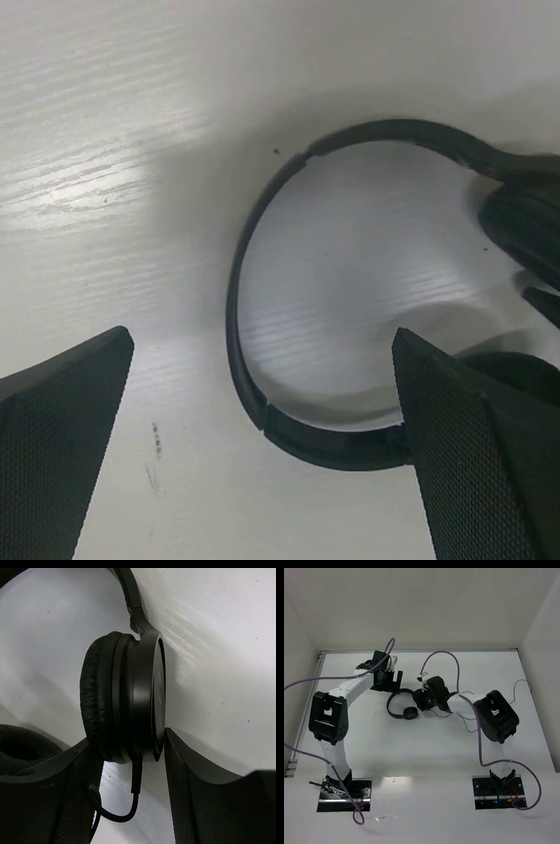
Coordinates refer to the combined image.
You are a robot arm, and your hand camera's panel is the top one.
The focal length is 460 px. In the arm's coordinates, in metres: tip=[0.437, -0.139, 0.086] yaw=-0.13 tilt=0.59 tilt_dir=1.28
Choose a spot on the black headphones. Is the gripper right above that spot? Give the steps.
Black headphones: pixel (232, 305)
Spot straight below the gripper: (250, 273)
Gap right in the picture: about -0.008 m
Gap up in the picture: about -0.016 m
Picture right, in the arm's axes = (cos(yaw), sin(yaw)) = (cos(-0.13), sin(-0.13)) = (0.992, -0.130)
Picture up, in the arm's axes = (-sin(yaw), cos(yaw)) = (0.130, 0.992)
Move = gap right * picture right + gap up * picture up = -0.008 * (0.992, -0.130) + (-0.016) * (0.130, 0.992) = (-0.010, -0.015) m
New position = tip + move = (0.437, -0.139) + (-0.010, -0.015) = (0.427, -0.154) m
Distance to move = sqrt((-0.010)^2 + (-0.015)^2) = 0.018 m
Lined up (within 0.02 m)? 0.018 < 0.02, so yes
